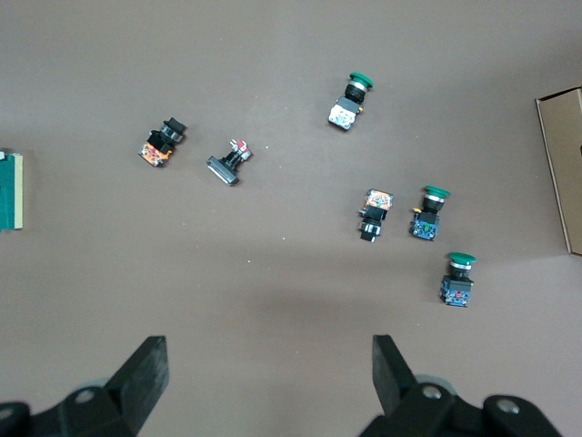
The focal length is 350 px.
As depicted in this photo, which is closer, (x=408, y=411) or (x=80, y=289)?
(x=408, y=411)

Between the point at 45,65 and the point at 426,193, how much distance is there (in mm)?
632

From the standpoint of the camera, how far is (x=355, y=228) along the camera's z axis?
0.552 m

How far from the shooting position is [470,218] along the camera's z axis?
0.540m

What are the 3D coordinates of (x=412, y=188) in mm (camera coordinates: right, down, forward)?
(183, -48, 541)

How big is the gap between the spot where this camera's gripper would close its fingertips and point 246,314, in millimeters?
427

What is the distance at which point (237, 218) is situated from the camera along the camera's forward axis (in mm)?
560

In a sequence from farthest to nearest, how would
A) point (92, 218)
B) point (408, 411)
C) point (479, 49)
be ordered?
point (92, 218)
point (479, 49)
point (408, 411)

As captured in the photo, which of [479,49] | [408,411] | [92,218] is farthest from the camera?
[92,218]

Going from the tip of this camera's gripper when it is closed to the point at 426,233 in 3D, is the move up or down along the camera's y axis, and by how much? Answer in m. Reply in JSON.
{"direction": "up", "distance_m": 0.040}

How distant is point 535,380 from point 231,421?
0.503m

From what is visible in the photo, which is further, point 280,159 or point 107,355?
point 107,355

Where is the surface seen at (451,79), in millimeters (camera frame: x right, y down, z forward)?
(236, -210, 522)

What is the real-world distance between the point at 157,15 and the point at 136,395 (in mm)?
581

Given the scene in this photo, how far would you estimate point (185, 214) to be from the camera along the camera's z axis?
1.852 feet

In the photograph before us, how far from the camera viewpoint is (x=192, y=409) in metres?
0.598

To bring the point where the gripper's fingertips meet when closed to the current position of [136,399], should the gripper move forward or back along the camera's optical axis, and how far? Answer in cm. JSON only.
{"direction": "back", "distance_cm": 4.2}

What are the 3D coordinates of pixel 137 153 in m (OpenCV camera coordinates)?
(-0.248, -0.106, 0.558)

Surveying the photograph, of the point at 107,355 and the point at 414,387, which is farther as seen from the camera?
the point at 107,355

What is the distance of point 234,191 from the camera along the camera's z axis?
0.556 m

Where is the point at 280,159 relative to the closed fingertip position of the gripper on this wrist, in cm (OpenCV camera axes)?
(-0.9, -15.3, 38.4)

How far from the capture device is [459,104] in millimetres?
525

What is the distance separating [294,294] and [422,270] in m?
0.206

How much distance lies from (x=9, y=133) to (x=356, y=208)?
0.572m

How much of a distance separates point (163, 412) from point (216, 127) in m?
0.491

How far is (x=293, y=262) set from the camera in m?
0.563

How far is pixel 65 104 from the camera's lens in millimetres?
556
